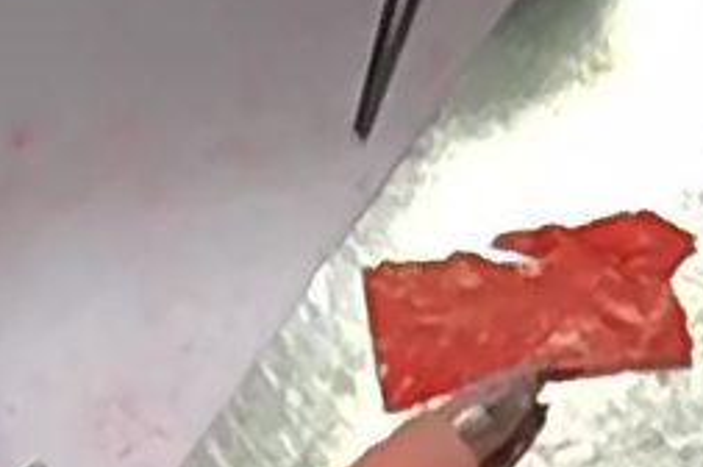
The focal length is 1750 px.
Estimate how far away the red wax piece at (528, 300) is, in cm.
26.0
